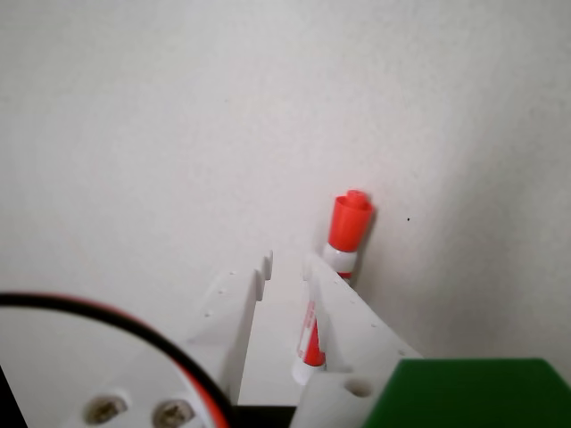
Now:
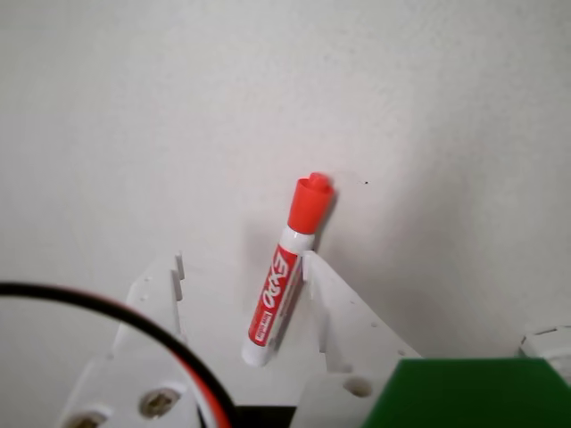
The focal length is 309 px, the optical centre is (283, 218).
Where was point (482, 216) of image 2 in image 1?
out of view
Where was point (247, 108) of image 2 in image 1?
[447, 157]
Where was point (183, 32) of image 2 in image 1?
[391, 94]
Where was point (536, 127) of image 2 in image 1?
out of view
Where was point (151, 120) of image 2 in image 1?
[345, 174]
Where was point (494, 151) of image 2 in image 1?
out of view
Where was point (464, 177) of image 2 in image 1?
out of view
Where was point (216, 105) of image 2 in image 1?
[414, 157]
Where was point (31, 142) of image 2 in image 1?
[229, 197]
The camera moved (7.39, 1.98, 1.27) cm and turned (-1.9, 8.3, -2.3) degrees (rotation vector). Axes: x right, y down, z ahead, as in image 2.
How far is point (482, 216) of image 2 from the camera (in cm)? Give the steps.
Match in image 1: out of view, so can't triangulate
Depth by eye ≈ 15.5 cm
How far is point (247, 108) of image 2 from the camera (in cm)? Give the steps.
Match in image 1: (447, 157)
Lens distortion: small
Corrected for the turn = (447, 157) rotated by (1.9, -8.3, 2.3) degrees = (397, 156)
Disparity in x = 397 - 247 = 150 px
Pixels from centre = 397 - 283 = 114 px
Depth = (focal length × move right - pixels from centre × move ahead) / disparity = (309 × 7.39 - 114 × 1.27) / 150 = (2283.51 - 144.78) / 150 = 2138.73 / 150 = 14.3 cm
